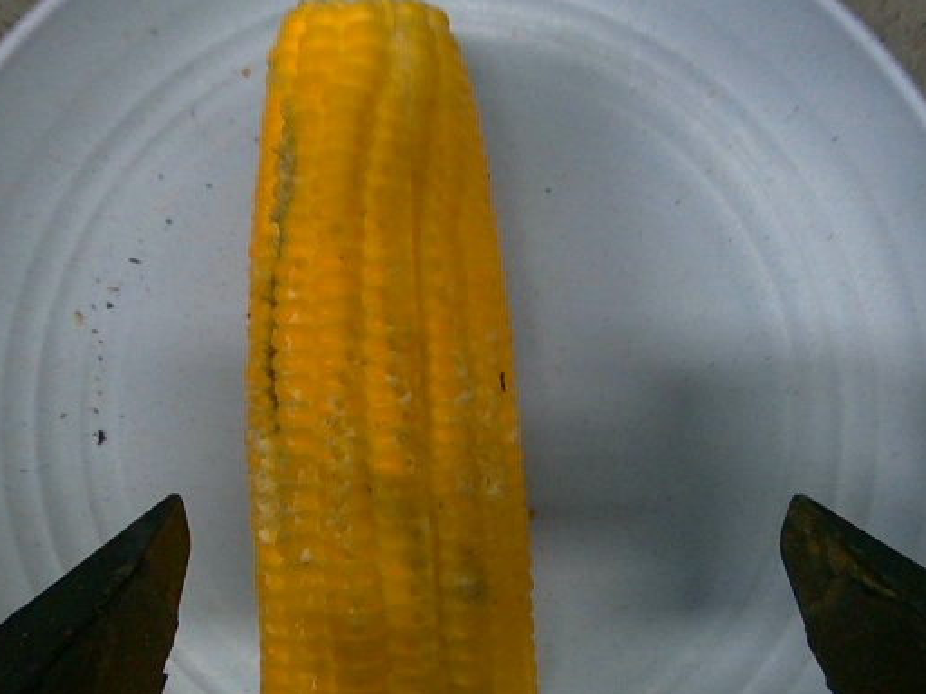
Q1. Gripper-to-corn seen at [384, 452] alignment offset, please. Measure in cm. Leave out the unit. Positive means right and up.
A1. [-1.2, 0.1]

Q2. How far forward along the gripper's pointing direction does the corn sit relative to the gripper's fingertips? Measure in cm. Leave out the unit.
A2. 1.2

